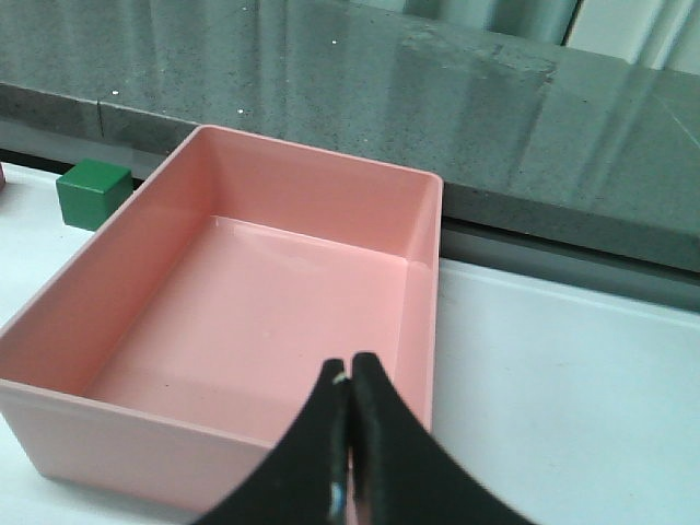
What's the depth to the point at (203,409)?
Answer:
Roughly 0.384 m.
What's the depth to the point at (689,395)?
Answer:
Roughly 0.483 m.
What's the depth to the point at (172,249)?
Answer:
Roughly 0.485 m.
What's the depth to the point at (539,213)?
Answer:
Roughly 0.532 m.
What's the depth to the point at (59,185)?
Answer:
Roughly 0.502 m.
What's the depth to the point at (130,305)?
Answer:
Roughly 0.428 m.
